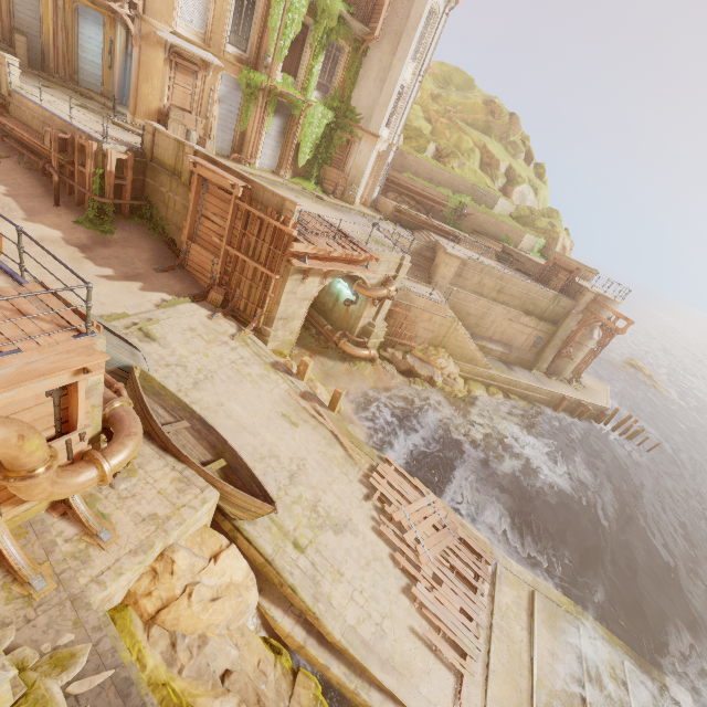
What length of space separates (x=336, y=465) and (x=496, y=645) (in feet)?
23.2

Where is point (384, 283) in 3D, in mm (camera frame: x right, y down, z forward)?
(1591, -3544, 17859)

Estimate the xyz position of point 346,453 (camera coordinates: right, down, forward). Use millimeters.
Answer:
(-266, 3703, 13094)

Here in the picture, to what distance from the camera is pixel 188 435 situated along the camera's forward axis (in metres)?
10.1

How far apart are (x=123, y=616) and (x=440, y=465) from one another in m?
14.0

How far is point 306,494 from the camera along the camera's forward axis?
1089 centimetres

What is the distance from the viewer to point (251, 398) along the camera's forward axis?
1250cm

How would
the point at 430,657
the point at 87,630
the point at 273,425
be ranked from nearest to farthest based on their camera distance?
the point at 87,630 < the point at 430,657 < the point at 273,425

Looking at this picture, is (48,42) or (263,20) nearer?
(263,20)

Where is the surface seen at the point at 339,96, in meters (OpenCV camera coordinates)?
(-0.86, -15.97, 21.98)

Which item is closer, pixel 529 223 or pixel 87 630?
pixel 87 630

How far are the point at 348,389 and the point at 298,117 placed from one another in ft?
55.1

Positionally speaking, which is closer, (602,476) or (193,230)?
(193,230)

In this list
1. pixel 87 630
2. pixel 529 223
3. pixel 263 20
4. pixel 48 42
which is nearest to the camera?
pixel 87 630

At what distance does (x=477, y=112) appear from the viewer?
118ft

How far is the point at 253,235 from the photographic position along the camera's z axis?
1380 centimetres

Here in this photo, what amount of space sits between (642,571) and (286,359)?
2010cm

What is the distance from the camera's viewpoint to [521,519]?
55.3 feet

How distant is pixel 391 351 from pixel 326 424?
952 cm

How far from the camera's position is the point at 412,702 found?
8.27 metres

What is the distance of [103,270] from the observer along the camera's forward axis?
1339 centimetres

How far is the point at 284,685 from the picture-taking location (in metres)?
7.71

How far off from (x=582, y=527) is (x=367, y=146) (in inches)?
998
